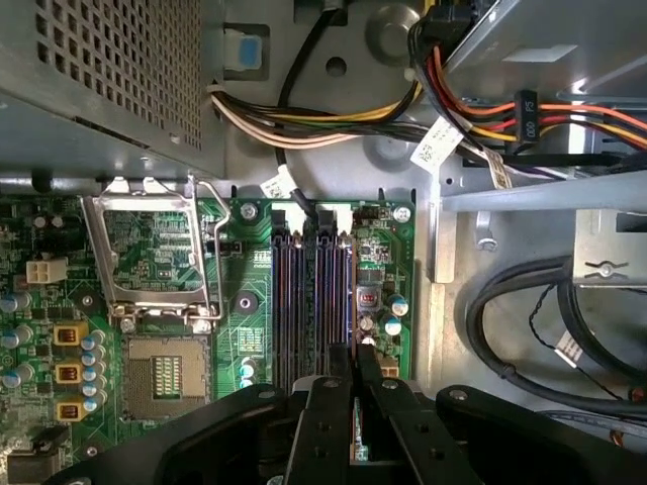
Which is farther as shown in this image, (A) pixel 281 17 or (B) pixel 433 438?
(A) pixel 281 17

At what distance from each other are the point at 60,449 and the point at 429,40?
24.3 cm

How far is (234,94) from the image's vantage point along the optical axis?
19.0 centimetres

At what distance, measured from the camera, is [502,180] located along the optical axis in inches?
6.08

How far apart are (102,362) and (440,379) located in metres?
0.169

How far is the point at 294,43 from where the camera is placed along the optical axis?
0.190 m

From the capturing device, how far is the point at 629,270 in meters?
0.151

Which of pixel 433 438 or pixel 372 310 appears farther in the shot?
pixel 372 310

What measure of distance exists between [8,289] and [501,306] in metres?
0.244

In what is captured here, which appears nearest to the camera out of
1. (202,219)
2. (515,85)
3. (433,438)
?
(433,438)

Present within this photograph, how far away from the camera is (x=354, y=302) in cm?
18.3

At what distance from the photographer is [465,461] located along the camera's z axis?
0.076 m

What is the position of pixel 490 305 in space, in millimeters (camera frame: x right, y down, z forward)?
(88, 31, 210)

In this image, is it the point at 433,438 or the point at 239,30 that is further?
the point at 239,30

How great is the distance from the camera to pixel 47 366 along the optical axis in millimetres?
189

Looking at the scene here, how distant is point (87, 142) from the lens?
9.1 cm

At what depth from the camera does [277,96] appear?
191 millimetres

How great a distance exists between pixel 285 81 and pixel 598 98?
0.457 feet

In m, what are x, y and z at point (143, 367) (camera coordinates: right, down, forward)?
(-0.087, 0.057, 0.190)

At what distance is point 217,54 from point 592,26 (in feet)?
0.468

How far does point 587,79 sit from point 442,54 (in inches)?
2.35

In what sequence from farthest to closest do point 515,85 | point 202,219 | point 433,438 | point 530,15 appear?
point 202,219 > point 515,85 > point 530,15 > point 433,438

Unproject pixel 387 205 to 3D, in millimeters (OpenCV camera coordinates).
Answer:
(30, -20, 189)
